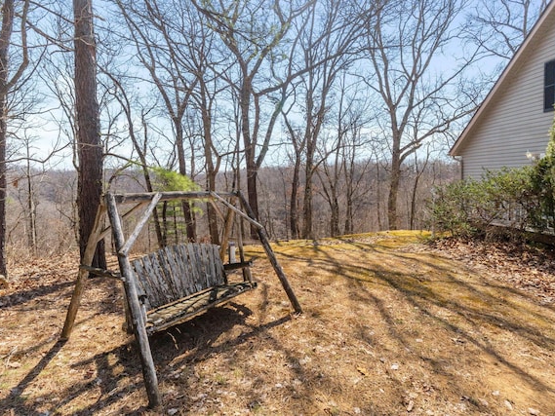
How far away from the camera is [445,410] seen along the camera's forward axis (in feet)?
8.70

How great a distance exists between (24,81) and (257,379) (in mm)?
5396

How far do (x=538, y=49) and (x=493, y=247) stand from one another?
23.1ft

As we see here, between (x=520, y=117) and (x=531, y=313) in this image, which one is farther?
(x=520, y=117)

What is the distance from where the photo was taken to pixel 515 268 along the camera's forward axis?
671 centimetres

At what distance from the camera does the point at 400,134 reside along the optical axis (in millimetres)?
16928

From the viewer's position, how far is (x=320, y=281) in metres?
5.89

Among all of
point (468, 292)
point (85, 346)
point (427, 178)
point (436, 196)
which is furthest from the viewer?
point (427, 178)

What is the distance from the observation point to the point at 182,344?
3612 millimetres

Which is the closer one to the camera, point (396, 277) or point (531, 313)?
point (531, 313)

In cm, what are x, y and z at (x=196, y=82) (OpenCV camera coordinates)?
(-231, -357, 892)

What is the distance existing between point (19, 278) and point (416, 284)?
307 inches

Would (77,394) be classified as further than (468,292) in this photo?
No

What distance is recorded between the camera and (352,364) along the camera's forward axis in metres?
3.26

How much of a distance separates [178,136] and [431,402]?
13.2 meters

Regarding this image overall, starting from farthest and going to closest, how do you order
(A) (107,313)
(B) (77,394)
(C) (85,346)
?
1. (A) (107,313)
2. (C) (85,346)
3. (B) (77,394)

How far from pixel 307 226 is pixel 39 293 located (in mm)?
13507

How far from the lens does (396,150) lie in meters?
16.8

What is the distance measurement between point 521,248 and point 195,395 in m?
8.21

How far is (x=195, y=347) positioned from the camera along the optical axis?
3551mm

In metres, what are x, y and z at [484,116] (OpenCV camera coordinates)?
(7.83, -3.48, 12.29)

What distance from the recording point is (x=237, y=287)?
4316 mm

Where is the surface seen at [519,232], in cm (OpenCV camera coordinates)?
(599, 60, 806)
